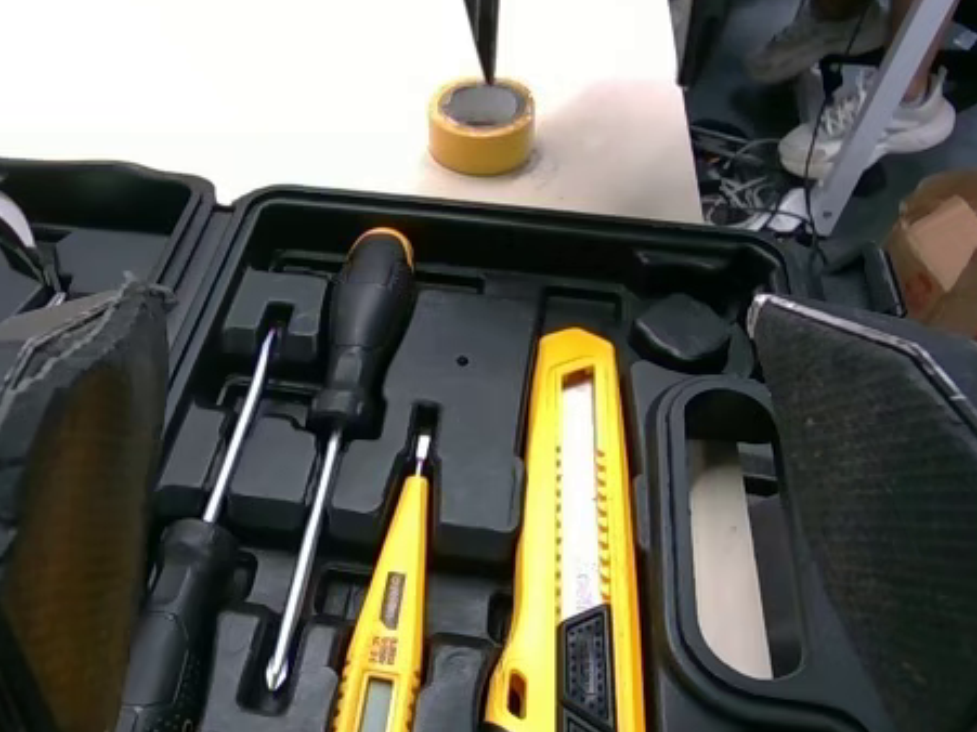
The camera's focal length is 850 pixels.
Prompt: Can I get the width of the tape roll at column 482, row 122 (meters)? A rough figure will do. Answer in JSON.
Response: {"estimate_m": 0.04}

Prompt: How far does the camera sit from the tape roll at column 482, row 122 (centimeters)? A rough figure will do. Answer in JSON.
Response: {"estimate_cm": 36}

